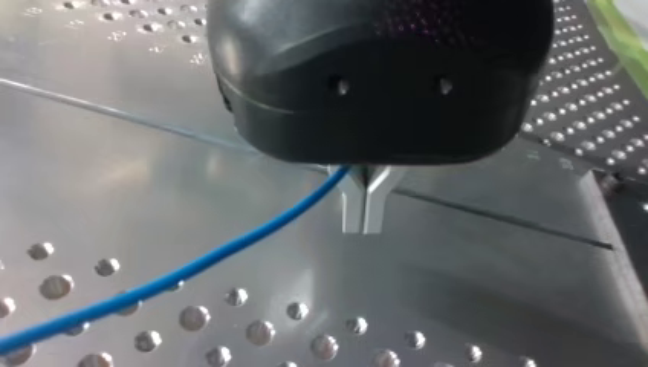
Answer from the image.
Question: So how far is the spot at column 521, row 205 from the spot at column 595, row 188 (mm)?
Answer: The estimated distance from the spot at column 595, row 188 to the spot at column 521, row 205 is 49 millimetres.

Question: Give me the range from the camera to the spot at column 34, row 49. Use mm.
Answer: From the viewpoint of this photo, the spot at column 34, row 49 is 204 millimetres away.

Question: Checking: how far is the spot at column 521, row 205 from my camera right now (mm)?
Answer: From the viewpoint of this photo, the spot at column 521, row 205 is 217 millimetres away.

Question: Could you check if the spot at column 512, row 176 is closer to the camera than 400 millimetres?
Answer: yes

